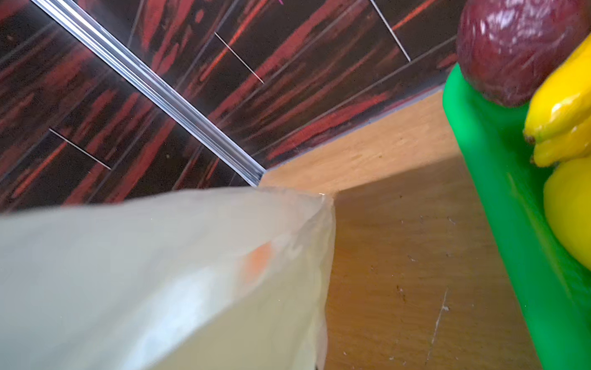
> Estimate the camera's range to the point at (405,42). Reply in plain English.
About 39.8 centimeters.
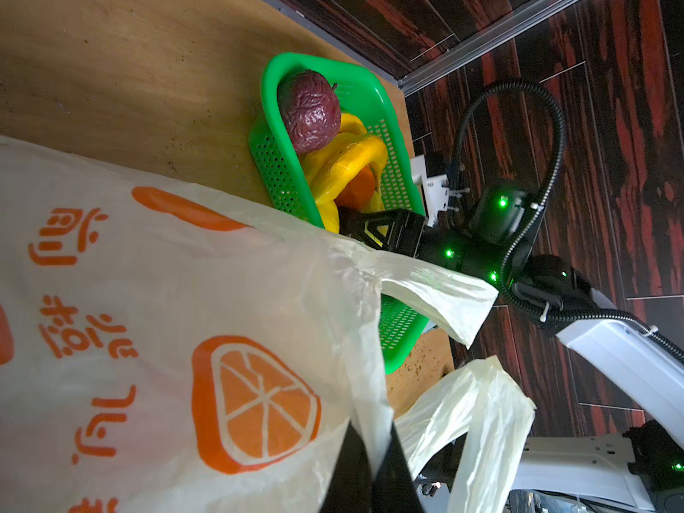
> Estimate the camera's range to the point at (574,293). Reply in plain English.
About 29.0 centimeters.
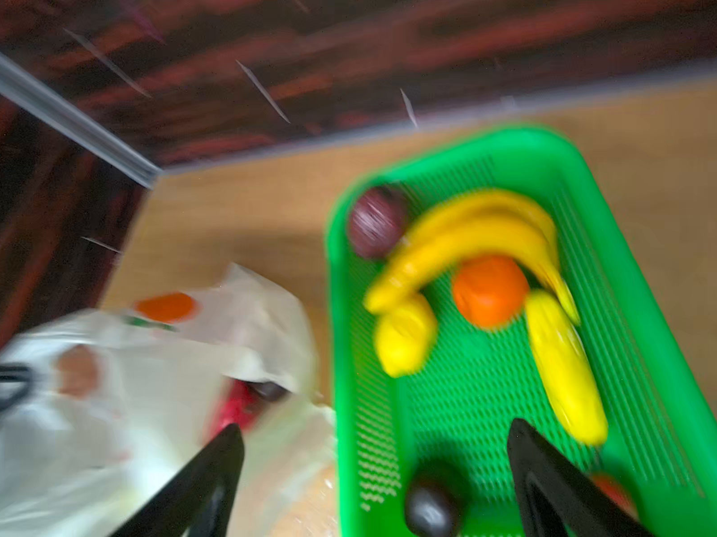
> Estimate the camera's range to the point at (327,109). Reply in plain English.
About 51.5 centimeters.
